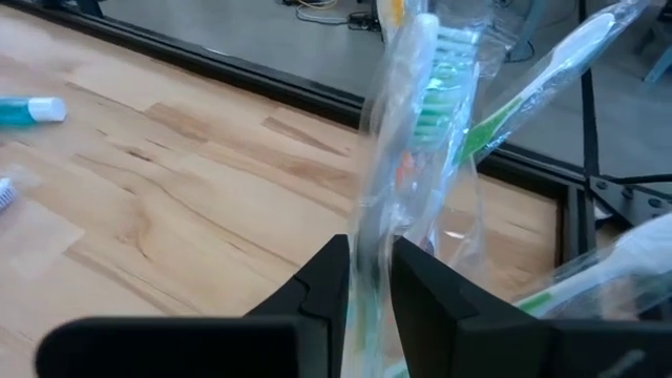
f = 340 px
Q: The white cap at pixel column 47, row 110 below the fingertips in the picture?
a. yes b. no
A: b
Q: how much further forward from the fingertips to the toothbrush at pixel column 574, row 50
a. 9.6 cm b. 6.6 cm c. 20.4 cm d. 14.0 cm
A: a
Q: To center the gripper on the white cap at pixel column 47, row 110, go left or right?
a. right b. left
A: b
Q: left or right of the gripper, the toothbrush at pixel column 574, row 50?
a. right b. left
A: a
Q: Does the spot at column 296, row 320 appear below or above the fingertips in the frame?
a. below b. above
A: a
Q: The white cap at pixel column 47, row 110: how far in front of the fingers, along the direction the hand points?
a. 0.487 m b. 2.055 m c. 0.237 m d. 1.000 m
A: c
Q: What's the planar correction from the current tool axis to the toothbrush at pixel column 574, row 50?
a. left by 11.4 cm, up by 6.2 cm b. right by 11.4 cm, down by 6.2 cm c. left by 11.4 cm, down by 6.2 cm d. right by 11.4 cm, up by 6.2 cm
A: d
